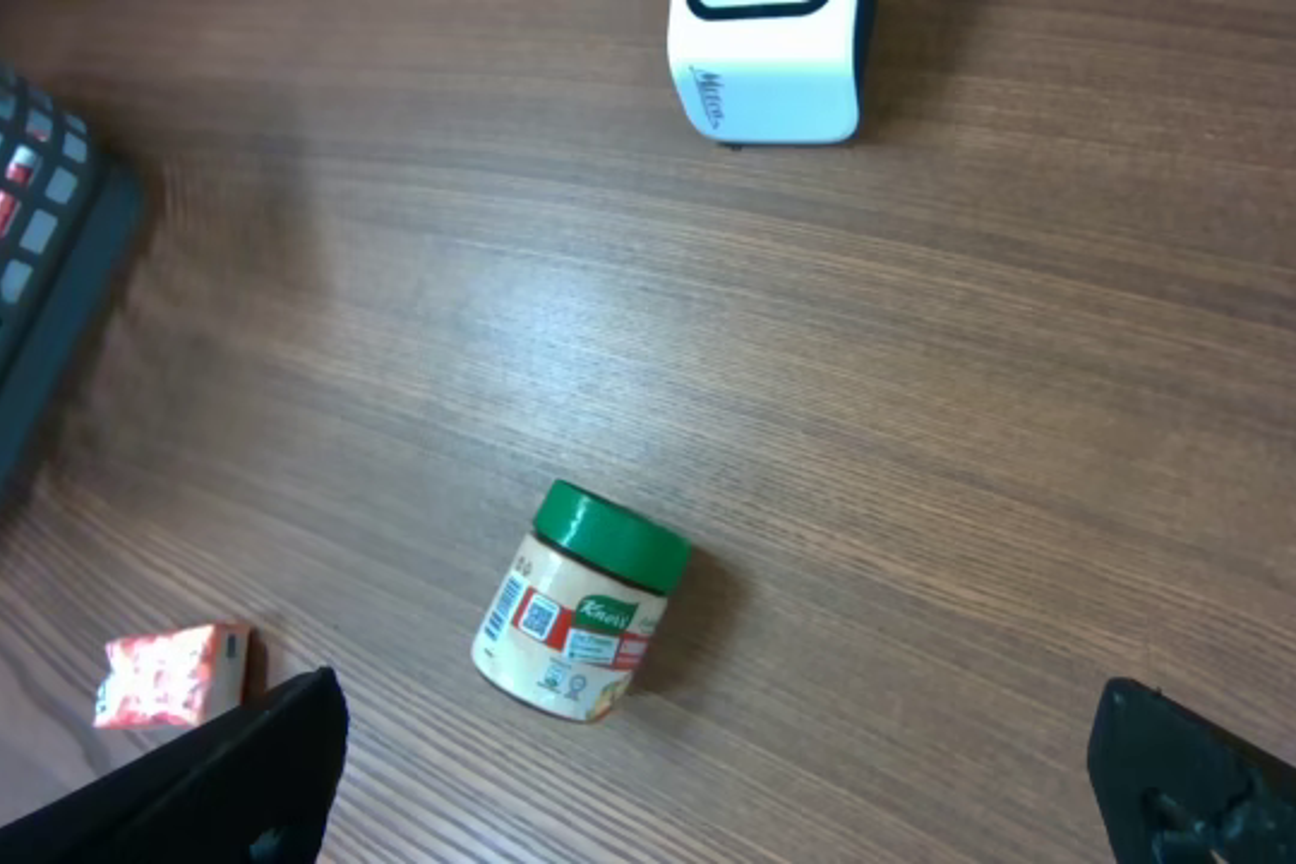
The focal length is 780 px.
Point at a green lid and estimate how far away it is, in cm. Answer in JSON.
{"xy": [584, 524], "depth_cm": 30.3}
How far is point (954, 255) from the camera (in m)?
0.358
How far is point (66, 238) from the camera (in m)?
0.505
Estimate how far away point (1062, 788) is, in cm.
29.0
